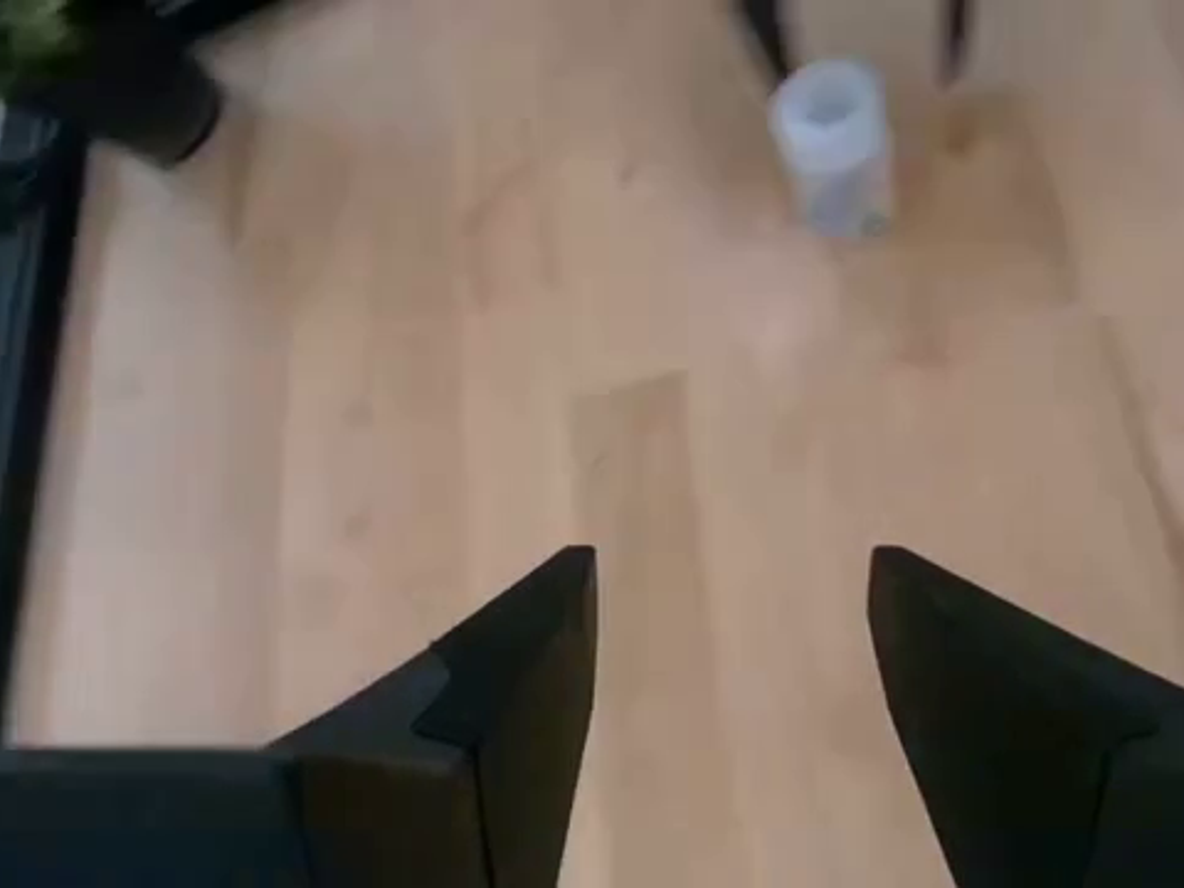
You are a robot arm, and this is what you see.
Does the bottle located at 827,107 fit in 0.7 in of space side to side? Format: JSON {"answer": false}
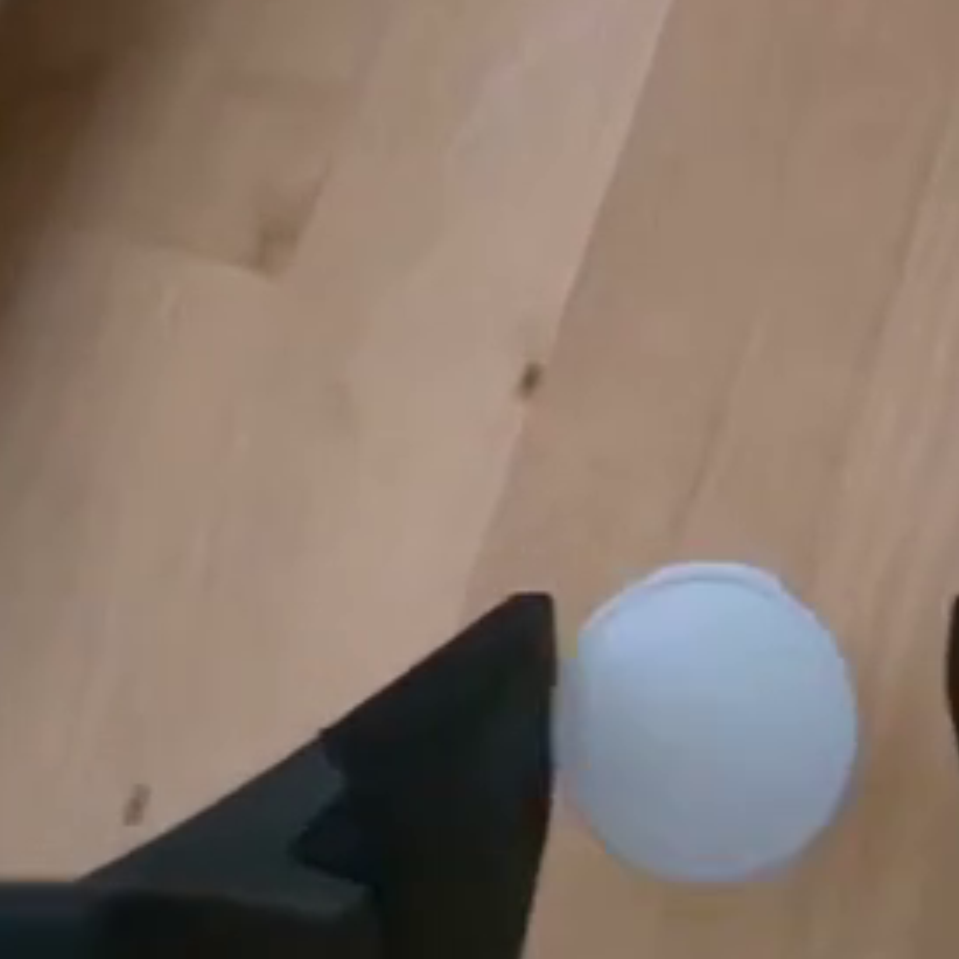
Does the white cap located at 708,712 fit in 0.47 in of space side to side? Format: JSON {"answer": false}
